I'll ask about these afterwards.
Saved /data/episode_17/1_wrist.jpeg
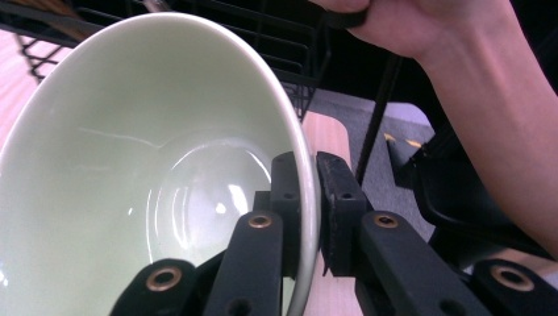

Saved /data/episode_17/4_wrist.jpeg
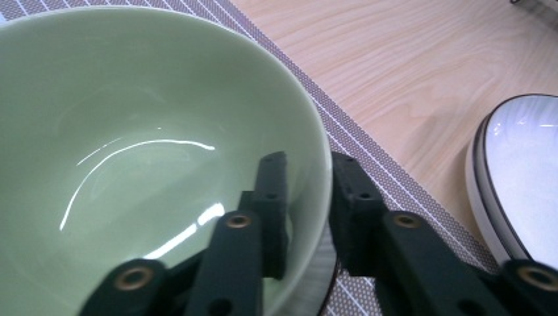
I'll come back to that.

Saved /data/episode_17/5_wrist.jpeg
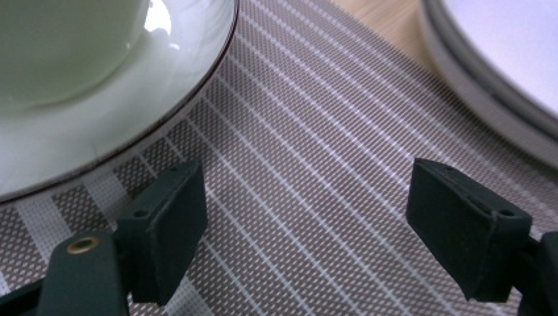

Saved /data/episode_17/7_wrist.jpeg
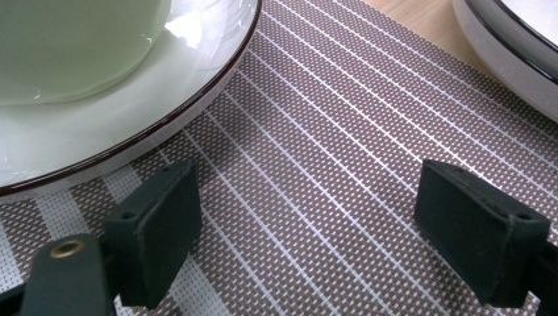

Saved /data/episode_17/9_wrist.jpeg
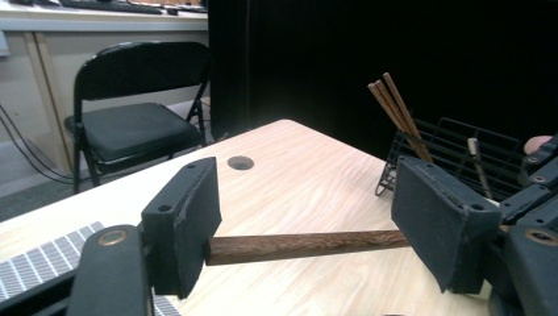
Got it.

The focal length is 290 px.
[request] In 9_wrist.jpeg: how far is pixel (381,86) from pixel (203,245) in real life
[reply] ~37.9 centimetres
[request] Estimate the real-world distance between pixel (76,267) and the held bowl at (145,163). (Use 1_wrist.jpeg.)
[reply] ~6.6 centimetres
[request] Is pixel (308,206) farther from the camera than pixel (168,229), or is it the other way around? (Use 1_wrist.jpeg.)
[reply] Pixel (168,229)
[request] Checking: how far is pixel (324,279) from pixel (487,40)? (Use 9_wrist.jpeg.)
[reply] ~95.2 centimetres
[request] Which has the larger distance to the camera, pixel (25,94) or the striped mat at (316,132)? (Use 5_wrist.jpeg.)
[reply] The striped mat at (316,132)
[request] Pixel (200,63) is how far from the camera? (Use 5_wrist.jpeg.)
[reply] ~12.8 centimetres
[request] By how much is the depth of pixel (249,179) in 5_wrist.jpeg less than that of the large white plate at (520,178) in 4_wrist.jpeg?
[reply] 7.4 centimetres
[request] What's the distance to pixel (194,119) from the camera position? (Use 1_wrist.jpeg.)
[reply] ~17.9 centimetres
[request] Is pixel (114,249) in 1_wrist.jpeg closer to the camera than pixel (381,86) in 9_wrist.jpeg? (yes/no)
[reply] Yes
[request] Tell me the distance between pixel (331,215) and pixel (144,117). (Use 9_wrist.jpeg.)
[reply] ~96.0 centimetres
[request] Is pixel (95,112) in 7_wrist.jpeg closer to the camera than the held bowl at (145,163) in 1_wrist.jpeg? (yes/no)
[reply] Yes
